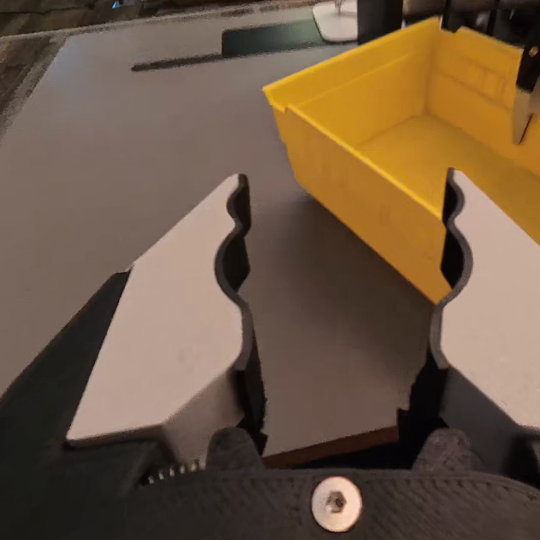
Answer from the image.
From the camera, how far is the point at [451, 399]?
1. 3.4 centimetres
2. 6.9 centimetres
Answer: 2. 6.9 centimetres
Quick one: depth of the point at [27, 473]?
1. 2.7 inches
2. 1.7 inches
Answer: 1. 2.7 inches
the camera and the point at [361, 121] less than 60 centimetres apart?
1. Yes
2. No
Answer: 1. Yes
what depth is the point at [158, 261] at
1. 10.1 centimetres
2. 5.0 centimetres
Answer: 1. 10.1 centimetres
